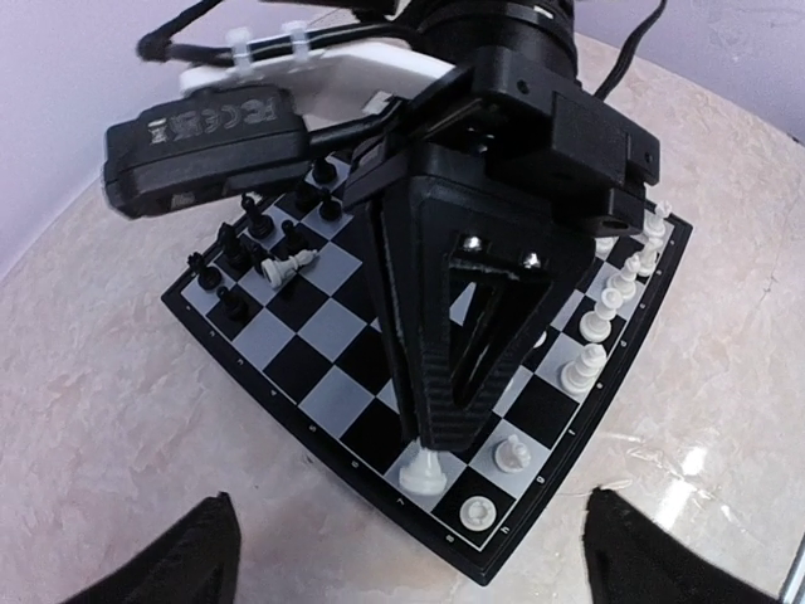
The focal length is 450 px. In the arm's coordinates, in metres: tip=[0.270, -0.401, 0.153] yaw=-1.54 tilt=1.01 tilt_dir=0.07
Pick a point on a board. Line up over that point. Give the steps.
Board: pixel (303, 351)
Going straight down, the gripper lands at: (428, 536)
Error right in the image ≈ -0.071 m
Error up in the image ≈ 0.106 m
Image right, in the arm's axes = (cos(yaw), sin(yaw)) = (cos(-1.54), sin(-1.54)) = (0.031, -1.000)
Image up, in the arm's axes = (-sin(yaw), cos(yaw)) = (1.000, 0.031)
Move = error right × image right + error up × image up = -0.071 × (0.031, -1.000) + 0.106 × (1.000, 0.031) = (0.104, 0.074) m
Target = tip + move = (0.270, -0.401) + (0.104, 0.074) = (0.374, -0.327) m
Length of the move = √(0.104² + 0.074²) = 0.128 m
Already lined up (within 0.02 m)? 0.128 ≥ 0.02, so no
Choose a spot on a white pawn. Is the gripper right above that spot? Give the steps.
White pawn: pixel (596, 324)
Going straight down, the gripper lands at: (428, 536)
Error right in the image ≈ 0.102 m
Error up in the image ≈ 0.108 m
Image right, in the arm's axes = (cos(yaw), sin(yaw)) = (cos(-1.54), sin(-1.54)) = (0.031, -1.000)
Image up, in the arm's axes = (-sin(yaw), cos(yaw)) = (1.000, 0.031)
Move = error right × image right + error up × image up = 0.102 × (0.031, -1.000) + 0.108 × (1.000, 0.031) = (0.111, -0.099) m
Target = tip + move = (0.270, -0.401) + (0.111, -0.099) = (0.381, -0.500) m
Length of the move = √(0.111² + (-0.099)²) = 0.149 m
Lined up (within 0.02 m)? 0.149 ≥ 0.02, so no
